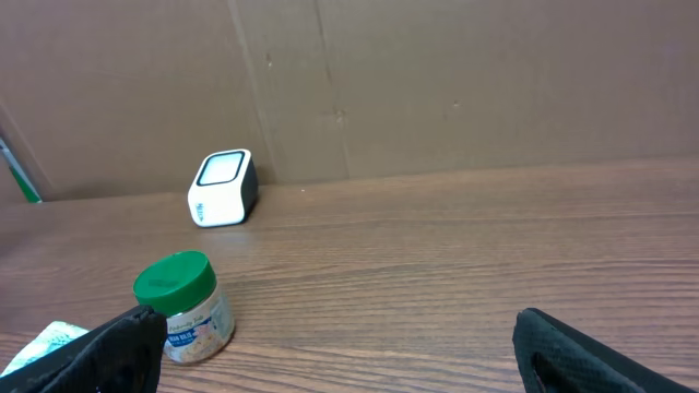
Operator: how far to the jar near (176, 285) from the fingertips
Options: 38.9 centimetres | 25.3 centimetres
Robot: 25.3 centimetres
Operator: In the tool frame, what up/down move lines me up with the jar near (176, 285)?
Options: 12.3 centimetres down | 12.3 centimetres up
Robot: 12.3 centimetres down
